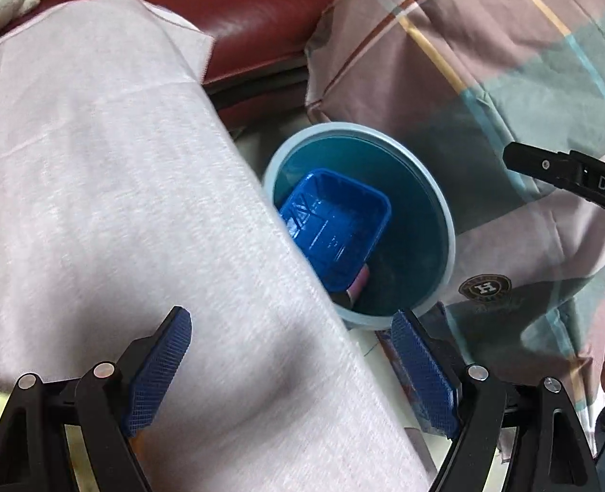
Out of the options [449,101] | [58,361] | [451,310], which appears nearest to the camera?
[58,361]

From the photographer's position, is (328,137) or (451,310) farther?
(451,310)

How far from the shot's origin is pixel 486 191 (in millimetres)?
308

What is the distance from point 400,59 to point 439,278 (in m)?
0.28

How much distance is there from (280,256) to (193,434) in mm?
121

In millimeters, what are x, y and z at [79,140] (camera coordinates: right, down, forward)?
(-160, -75, 158)

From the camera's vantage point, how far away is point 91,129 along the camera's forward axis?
0.537ft

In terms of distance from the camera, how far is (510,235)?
0.30 meters

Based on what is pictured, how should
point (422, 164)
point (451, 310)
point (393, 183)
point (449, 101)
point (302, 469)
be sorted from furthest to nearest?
point (451, 310) → point (393, 183) → point (422, 164) → point (449, 101) → point (302, 469)

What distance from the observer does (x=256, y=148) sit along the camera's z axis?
78.3 cm

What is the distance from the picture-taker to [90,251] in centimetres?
14.3

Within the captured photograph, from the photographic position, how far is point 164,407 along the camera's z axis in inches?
5.19

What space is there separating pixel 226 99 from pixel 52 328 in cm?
51.6

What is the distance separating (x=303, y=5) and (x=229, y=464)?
0.67 metres

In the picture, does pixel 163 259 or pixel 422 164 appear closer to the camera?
pixel 163 259

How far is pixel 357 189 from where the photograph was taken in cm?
37.1

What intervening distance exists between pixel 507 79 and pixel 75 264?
457 millimetres

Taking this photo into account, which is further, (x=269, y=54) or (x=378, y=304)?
(x=269, y=54)

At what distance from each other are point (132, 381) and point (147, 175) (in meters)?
0.14

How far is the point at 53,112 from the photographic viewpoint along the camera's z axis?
0.15 metres

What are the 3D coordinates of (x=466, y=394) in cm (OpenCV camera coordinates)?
(4.8, 4.3, 6.8)

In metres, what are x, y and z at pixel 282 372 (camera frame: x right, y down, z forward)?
(-0.011, 0.073, 0.160)

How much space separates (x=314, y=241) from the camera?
0.40 m
